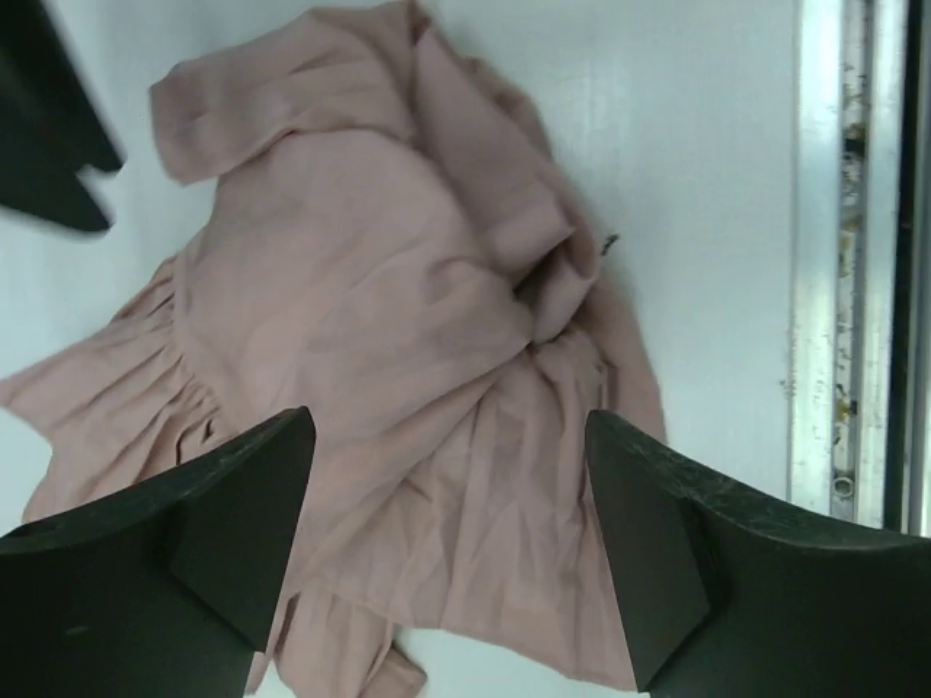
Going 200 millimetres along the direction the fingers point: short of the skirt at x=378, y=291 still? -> No
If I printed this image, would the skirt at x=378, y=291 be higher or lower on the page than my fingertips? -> Higher
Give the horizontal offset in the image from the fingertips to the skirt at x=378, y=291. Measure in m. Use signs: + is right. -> -0.030
